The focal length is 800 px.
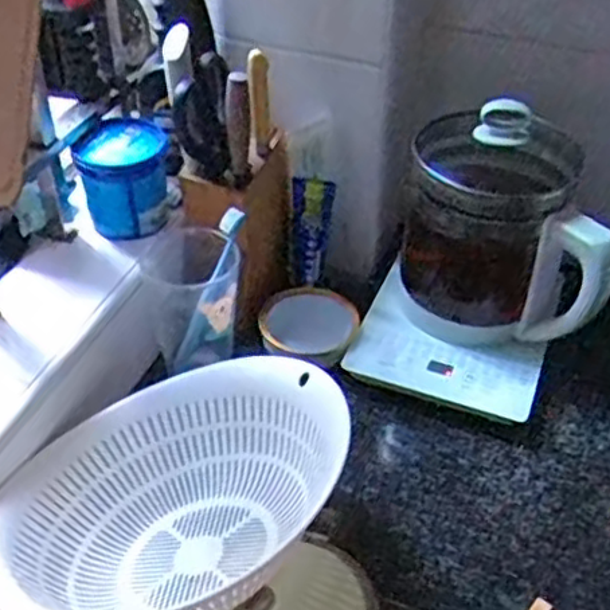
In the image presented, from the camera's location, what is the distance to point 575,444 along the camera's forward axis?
748 mm

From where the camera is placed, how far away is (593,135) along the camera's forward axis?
75.3 centimetres

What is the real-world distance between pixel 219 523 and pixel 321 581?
97 millimetres

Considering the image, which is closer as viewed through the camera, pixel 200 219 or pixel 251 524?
pixel 251 524

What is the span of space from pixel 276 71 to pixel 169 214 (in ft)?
0.673

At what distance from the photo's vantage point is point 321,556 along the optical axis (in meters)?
0.611

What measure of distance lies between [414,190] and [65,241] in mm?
338

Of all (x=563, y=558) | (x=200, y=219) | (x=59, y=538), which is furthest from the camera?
(x=200, y=219)

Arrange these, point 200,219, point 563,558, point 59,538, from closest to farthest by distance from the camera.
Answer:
point 59,538 → point 563,558 → point 200,219

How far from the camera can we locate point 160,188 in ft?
2.485

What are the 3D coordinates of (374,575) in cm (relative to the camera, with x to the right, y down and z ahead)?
(5.5, 21.6, 62.7)

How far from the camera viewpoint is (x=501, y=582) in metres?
0.640

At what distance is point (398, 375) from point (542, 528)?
0.621ft

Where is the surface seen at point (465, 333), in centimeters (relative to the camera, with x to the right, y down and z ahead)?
(16.0, 3.0, 80.2)

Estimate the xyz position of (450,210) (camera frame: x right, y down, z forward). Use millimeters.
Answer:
(135, -87, 750)

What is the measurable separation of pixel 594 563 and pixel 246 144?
1.547 feet

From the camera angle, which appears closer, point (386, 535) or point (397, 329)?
point (386, 535)

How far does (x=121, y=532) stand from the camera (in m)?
0.634

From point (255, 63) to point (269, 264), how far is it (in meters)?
0.217

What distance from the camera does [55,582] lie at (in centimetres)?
56.8

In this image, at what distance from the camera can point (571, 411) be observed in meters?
0.762

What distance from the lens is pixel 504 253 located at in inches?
30.65
